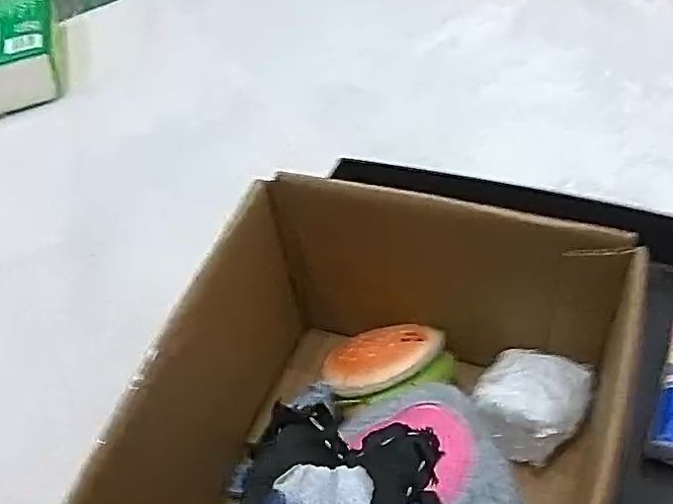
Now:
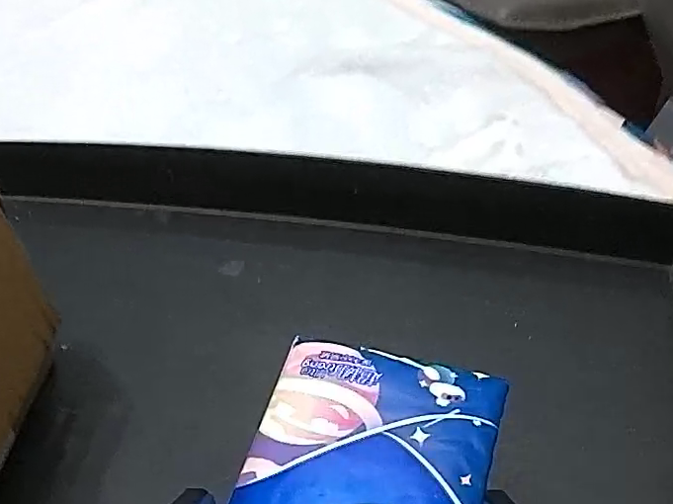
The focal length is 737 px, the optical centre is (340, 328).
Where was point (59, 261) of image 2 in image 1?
hidden
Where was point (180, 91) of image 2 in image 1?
[611, 140]
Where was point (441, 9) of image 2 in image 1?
out of view
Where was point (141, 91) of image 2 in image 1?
[571, 134]
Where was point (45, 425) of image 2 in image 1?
hidden
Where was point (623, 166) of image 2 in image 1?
out of view
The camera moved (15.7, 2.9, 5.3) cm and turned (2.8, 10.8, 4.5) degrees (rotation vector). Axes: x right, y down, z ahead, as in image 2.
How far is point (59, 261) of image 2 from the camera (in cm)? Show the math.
Match in image 1: hidden, so can't triangulate
Estimated depth ≈ 28.9 cm
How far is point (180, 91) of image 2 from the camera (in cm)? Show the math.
Match in image 1: (611, 140)
Lens distortion: too large to triangulate
Estimated depth ≈ 37.4 cm
